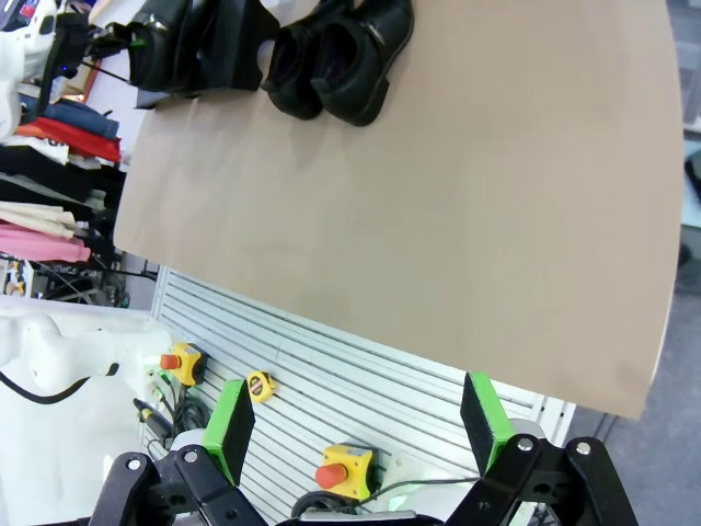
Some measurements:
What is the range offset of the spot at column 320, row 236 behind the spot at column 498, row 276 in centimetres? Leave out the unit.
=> 14.4
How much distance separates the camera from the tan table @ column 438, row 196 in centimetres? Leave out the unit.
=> 46.4
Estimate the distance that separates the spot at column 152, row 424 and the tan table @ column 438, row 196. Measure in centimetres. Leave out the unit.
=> 95.4
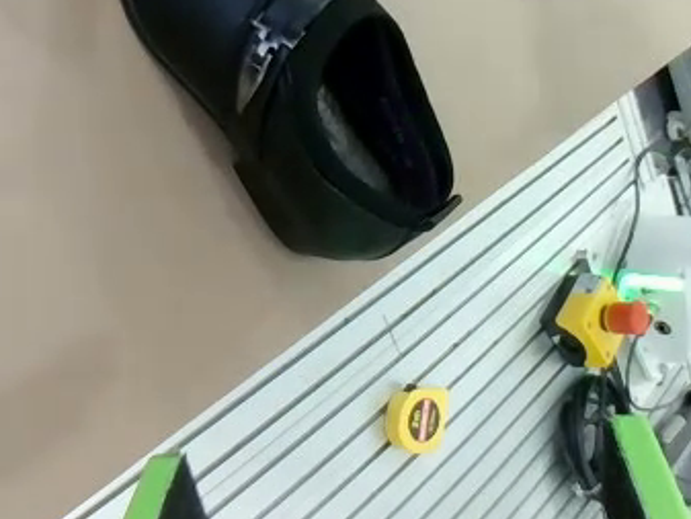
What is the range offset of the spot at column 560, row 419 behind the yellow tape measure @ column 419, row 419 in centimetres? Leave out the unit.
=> 16.2
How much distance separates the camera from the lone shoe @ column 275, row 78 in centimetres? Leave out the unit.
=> 32.4
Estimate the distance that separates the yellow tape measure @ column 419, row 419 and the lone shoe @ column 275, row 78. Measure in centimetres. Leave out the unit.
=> 40.5
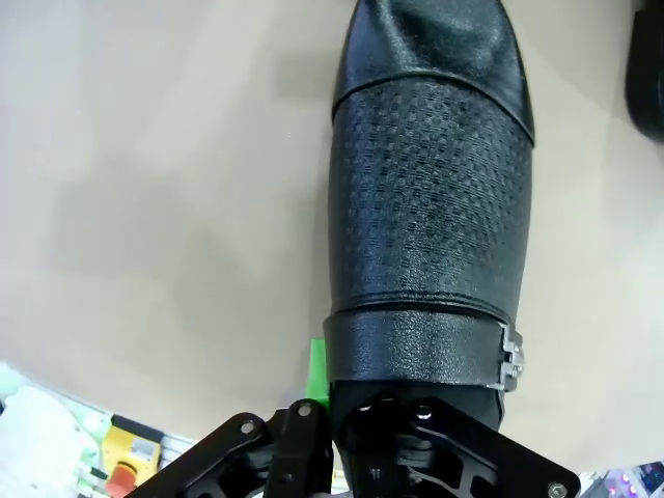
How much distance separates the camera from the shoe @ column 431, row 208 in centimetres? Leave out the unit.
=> 11.3
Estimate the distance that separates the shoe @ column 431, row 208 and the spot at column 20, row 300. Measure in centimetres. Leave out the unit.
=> 26.9
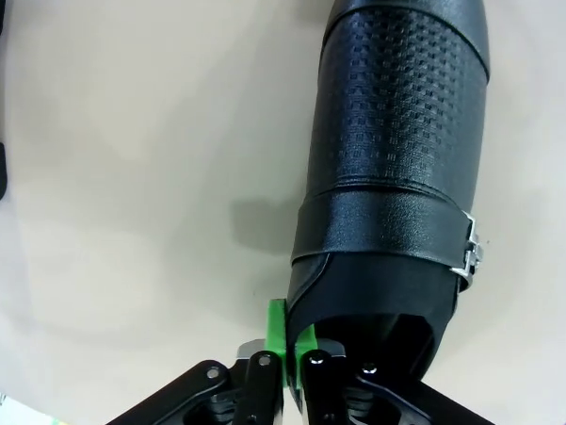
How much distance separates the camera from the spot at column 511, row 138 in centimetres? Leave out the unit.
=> 16.9
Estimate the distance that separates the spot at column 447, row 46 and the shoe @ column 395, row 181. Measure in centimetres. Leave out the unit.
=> 6.2
